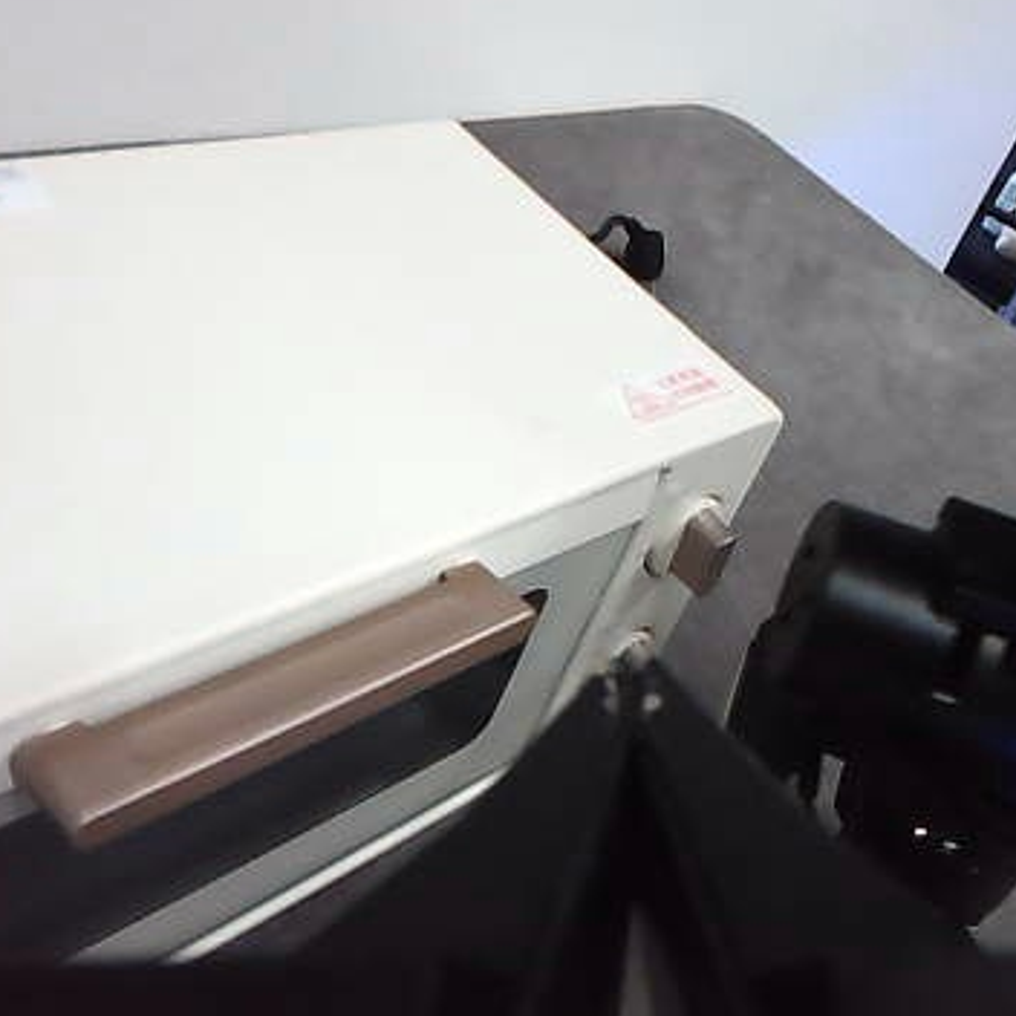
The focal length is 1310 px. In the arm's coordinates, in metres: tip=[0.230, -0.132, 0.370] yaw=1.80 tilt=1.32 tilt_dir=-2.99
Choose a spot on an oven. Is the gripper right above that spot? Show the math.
Oven: at (122, 411)
Where the gripper would land: below the picture
Error right in the picture ≈ -0.101 m
Error up in the picture ≈ 0.215 m
Picture right, in the arm's axes = (cos(yaw), sin(yaw)) = (cos(1.80), sin(1.80)) = (-0.227, 0.974)
Picture up, in the arm's axes = (-sin(yaw), cos(yaw)) = (-0.974, -0.227)
Move = error right · picture right + error up · picture up = -0.101 · (-0.227, 0.974) + 0.215 · (-0.974, -0.227) = (-0.186, -0.147) m
Goal = tip + move = (0.230, -0.132) + (-0.186, -0.147) = (0.044, -0.279) m
Distance to move = √((-0.186)² + (-0.147)²) = 0.237 m
Lined up (within 0.02 m)? 0.237 ≥ 0.02, so no
